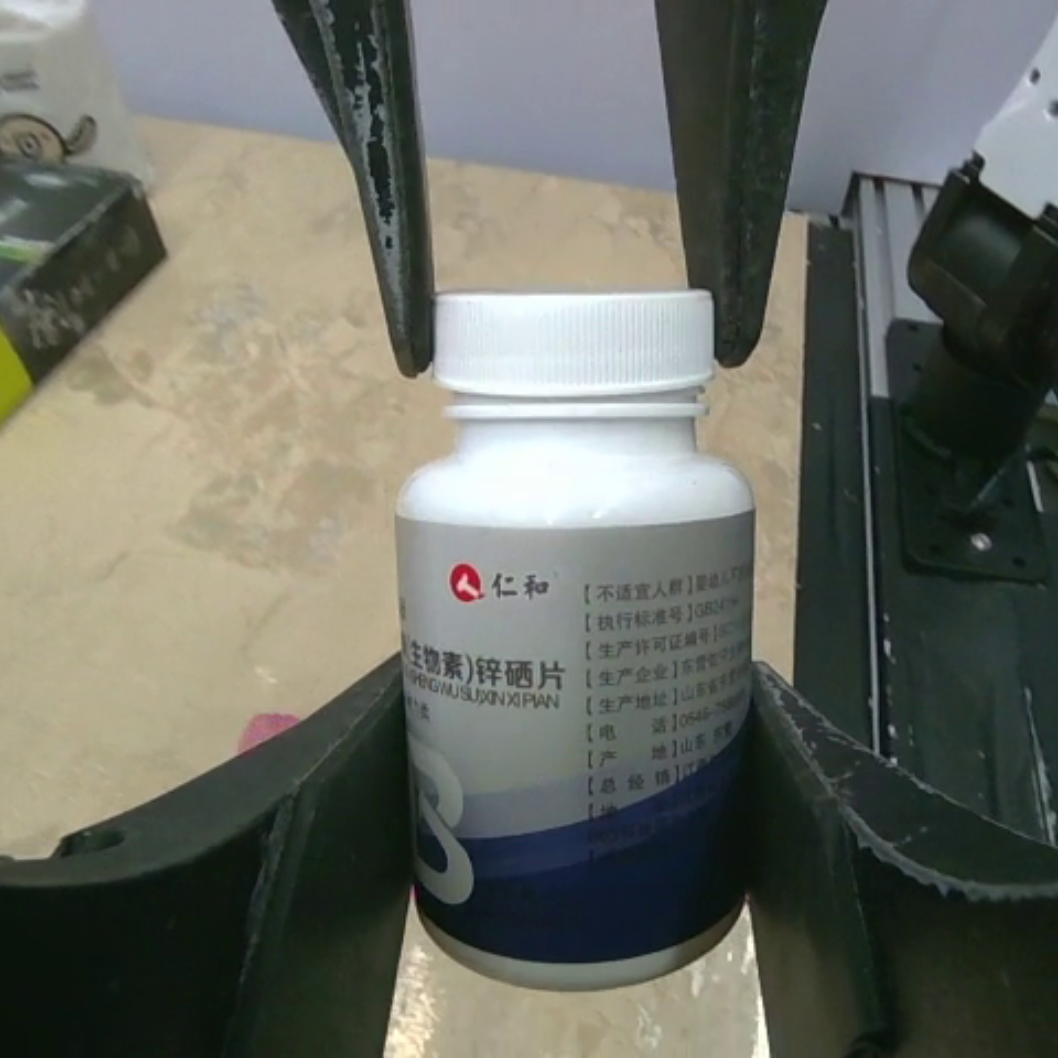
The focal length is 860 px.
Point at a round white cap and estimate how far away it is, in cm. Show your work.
Pixel: (501, 342)
Opposite edges: (434, 346), (712, 343)
Size in pixels = √((712 - 434)² + (346 - 343)²) = 278 px
Actual size ≈ 3.6 cm
Depth = focal length × actual size / size in pixels = 860 × 3.6 / 278 = 11.1 cm
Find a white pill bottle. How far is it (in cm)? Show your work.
Pixel: (576, 549)
Opposite edges: (575, 294), (575, 988)
Size in pixels = 988 - 294 = 694 px
Actual size ≈ 8.7 cm
Depth = focal length × actual size / size in pixels = 860 × 8.7 / 694 = 10.8 cm
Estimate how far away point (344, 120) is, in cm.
9.9
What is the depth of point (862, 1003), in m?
0.068
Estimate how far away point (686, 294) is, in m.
0.110
